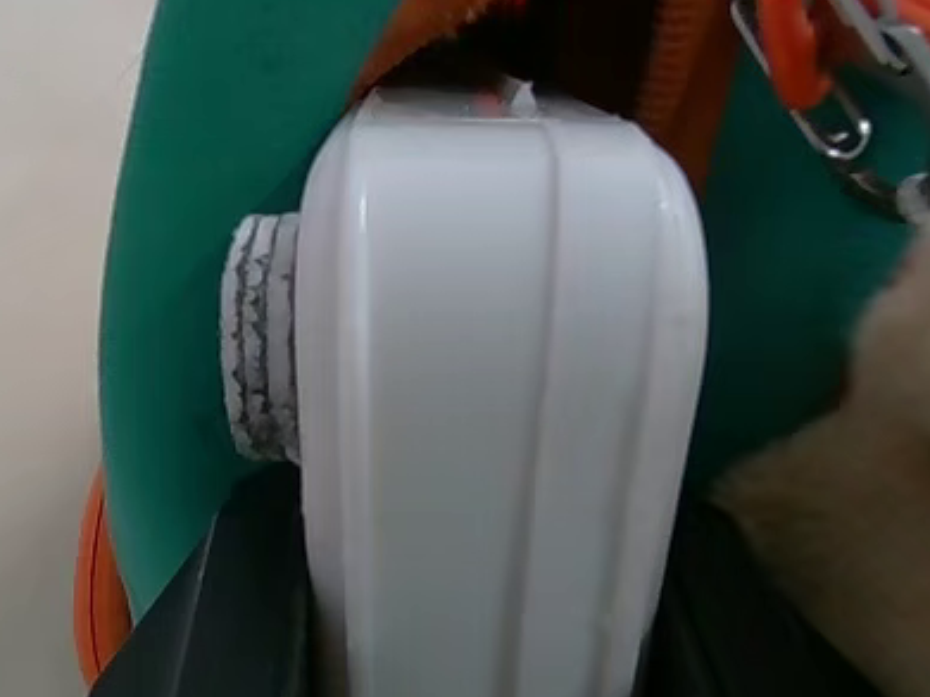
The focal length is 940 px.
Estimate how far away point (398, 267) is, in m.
0.06
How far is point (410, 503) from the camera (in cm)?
6.4
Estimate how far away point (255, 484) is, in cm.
8.1
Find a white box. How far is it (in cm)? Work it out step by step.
Position in the image: (491, 281)
Endpoints: (308, 539), (669, 539)
Size in the image = 669 - 308 = 361 px
Physical size ≈ 2.6 cm
Distance = focal length * physical size / size in the image = 940 * 2.6 / 361 = 6.8 cm
